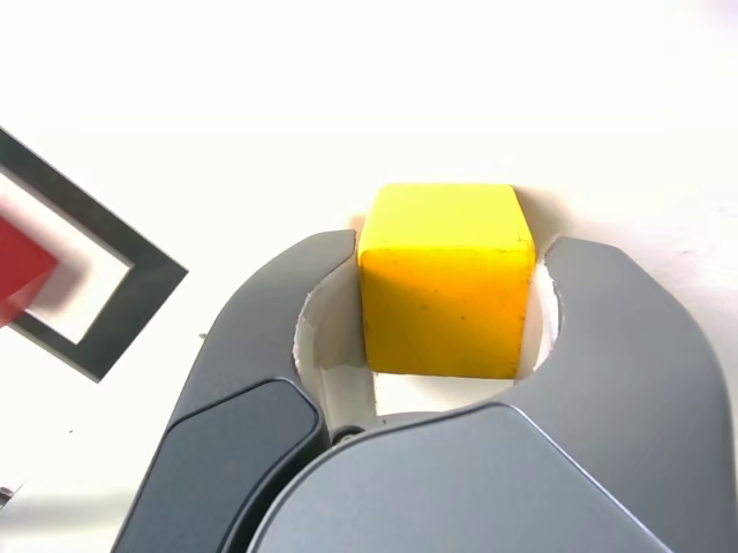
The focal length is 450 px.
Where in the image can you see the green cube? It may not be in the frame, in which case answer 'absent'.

absent

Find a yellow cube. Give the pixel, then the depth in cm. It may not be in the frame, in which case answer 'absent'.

(447, 311), 10 centimeters

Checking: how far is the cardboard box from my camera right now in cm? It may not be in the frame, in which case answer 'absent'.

absent

